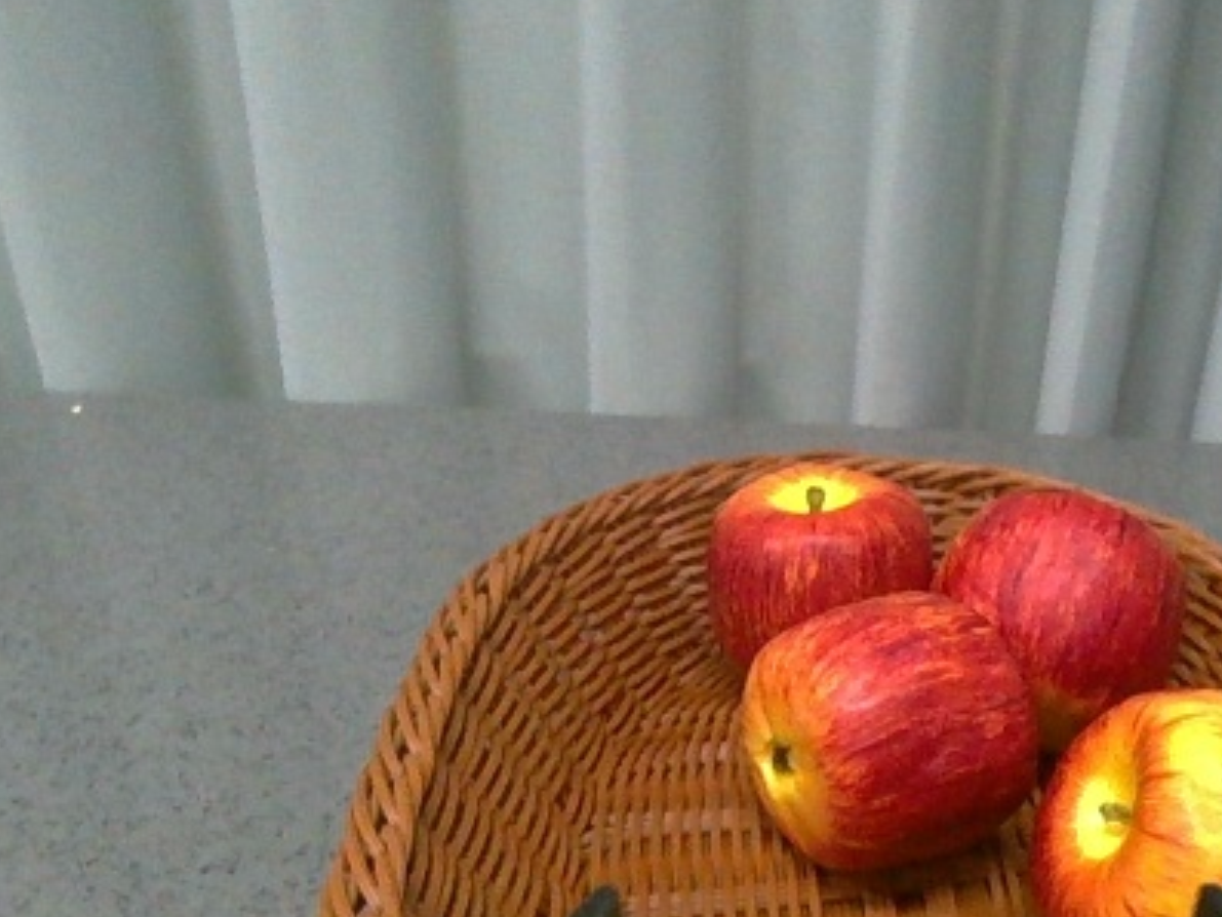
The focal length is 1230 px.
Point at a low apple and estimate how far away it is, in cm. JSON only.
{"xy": [814, 536], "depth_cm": 33.8}
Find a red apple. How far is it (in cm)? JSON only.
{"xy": [1189, 789], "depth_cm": 24.1}
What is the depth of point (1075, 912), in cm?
25.5
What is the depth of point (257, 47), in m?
0.560
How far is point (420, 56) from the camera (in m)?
0.585
